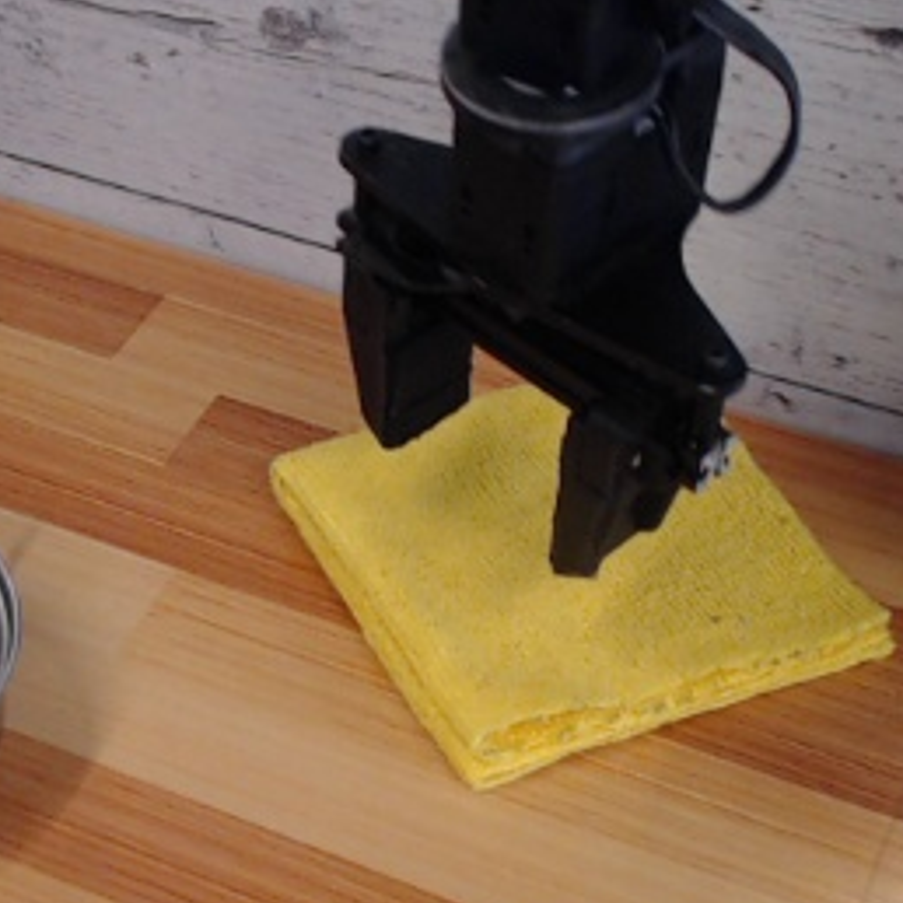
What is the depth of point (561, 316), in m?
0.40
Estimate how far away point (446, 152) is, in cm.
43.5
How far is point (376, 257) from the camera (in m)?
0.44
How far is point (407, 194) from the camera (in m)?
0.43
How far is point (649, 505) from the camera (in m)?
0.45
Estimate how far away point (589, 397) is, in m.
0.42
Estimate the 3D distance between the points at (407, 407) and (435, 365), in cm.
1.1
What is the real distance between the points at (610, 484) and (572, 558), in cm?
3.1
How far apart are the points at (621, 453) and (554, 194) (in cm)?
5.3
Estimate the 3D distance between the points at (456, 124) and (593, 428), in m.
0.06
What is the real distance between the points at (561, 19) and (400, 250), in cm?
8.6
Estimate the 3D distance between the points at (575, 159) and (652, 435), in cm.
5.7
